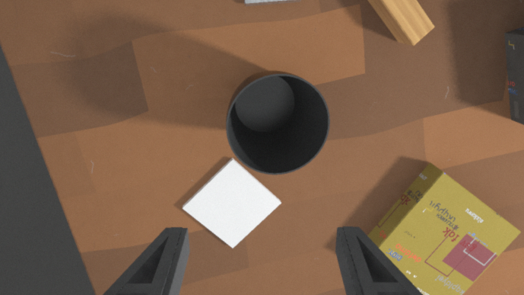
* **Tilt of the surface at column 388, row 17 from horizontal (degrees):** 89
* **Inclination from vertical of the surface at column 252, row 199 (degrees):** 90
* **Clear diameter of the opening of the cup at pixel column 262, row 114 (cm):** 6.3
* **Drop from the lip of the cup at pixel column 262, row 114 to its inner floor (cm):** 5.6
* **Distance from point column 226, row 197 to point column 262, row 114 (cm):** 7.2
